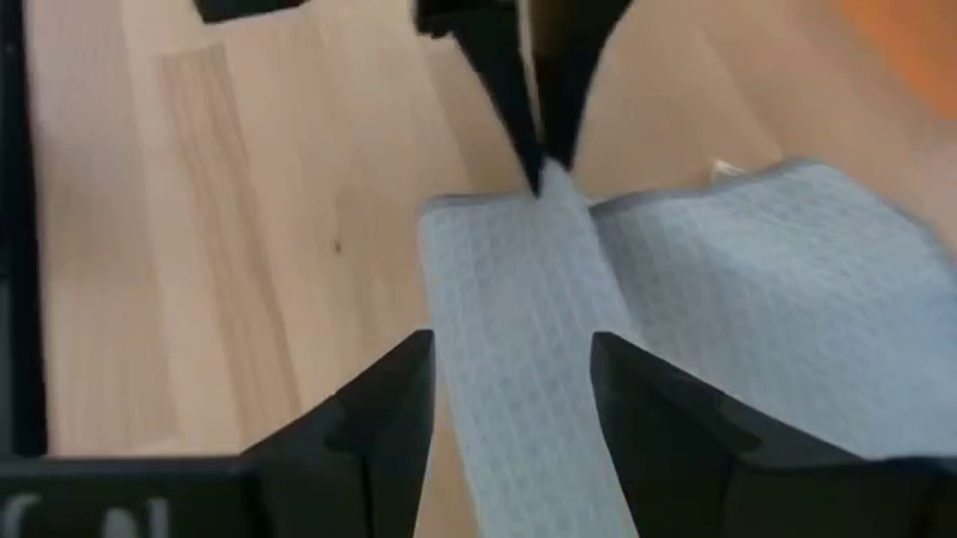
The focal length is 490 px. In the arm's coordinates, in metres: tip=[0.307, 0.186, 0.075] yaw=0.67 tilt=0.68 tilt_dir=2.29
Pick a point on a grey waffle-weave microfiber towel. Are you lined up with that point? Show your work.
Grey waffle-weave microfiber towel: pixel (763, 275)
Going straight down, the gripper lands at: (514, 384)
Error right in the image ≈ 0.103 m
Error up in the image ≈ 0.043 m
Image right, in the arm's axes = (cos(yaw), sin(yaw)) = (cos(0.67), sin(0.67)) = (0.784, 0.621)
Image up, in the arm's axes = (-sin(yaw), cos(yaw)) = (-0.621, 0.784)
Move = error right × image right + error up × image up = 0.103 × (0.784, 0.621) + 0.043 × (-0.621, 0.784) = (0.054, 0.098) m
Target = tip + move = (0.307, 0.186) + (0.054, 0.098) = (0.361, 0.284) m
Distance to move = √(0.054² + 0.098²) = 0.112 m
Lined up (within 0.02 m)? 0.112 ≥ 0.02, so no
